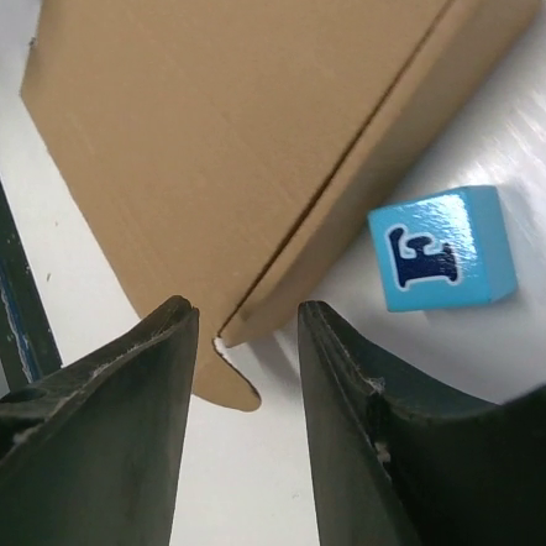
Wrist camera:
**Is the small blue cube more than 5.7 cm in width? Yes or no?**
No

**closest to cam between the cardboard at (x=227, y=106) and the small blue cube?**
The small blue cube is closer.

